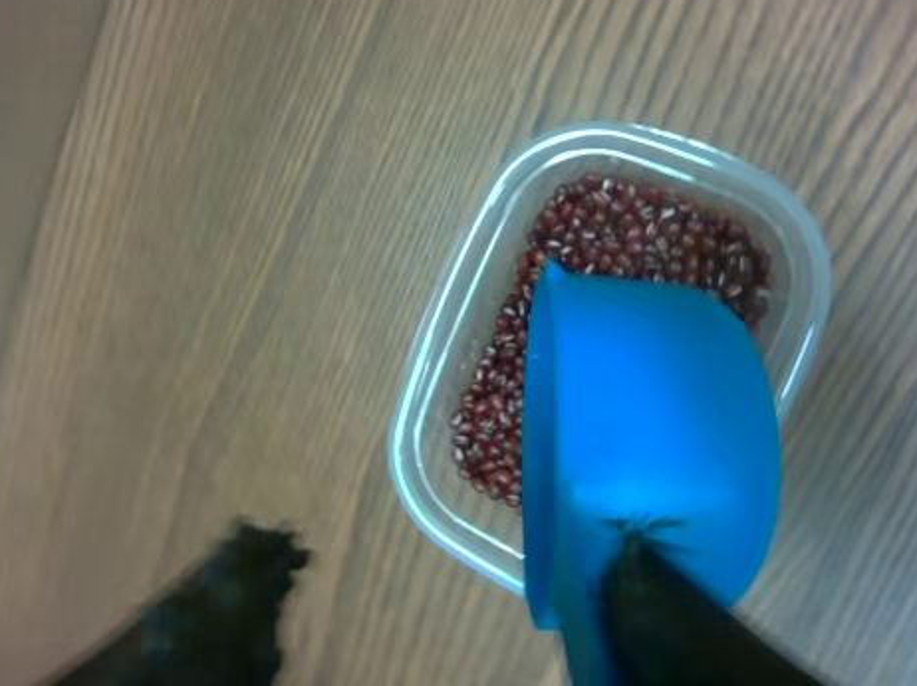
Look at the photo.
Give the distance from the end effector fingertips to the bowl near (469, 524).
The straight-line distance between the gripper tips and the bowl near (469, 524) is 5.6 in.
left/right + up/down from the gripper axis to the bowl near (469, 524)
To center the bowl near (469, 524) on the tool axis, the gripper moves 0.2 in right and 3.6 in down.
